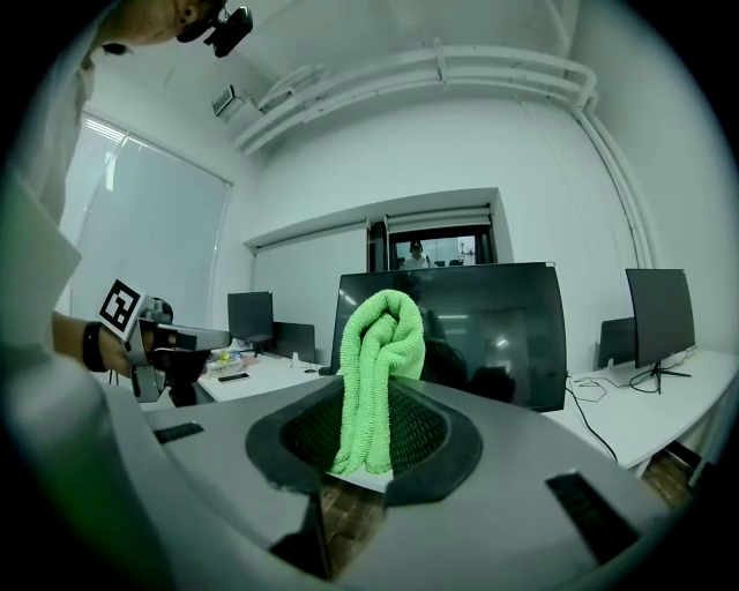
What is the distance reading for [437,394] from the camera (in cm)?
7.4

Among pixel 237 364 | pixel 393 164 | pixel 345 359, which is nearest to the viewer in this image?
pixel 345 359

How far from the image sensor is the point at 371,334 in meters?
0.102

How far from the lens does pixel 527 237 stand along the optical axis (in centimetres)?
70.9

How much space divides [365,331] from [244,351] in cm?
148.9

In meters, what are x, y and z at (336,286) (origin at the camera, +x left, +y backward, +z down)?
(0.242, -1.249, -0.039)

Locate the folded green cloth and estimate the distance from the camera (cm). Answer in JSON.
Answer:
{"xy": [379, 346], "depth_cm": 10.1}

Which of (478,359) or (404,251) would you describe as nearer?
(478,359)

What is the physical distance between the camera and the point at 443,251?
1206mm

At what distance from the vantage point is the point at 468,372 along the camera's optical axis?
0.349 metres

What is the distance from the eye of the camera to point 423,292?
44.3 centimetres

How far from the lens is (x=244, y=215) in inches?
59.84

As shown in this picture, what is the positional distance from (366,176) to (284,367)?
136.3 centimetres

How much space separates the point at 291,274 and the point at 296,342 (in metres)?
0.619

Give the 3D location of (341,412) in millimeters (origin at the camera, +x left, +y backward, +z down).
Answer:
(17, -90, 71)

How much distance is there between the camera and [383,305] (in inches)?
4.22

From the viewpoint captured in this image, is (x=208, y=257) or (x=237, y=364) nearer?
(x=237, y=364)

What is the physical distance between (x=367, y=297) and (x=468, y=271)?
28.1cm
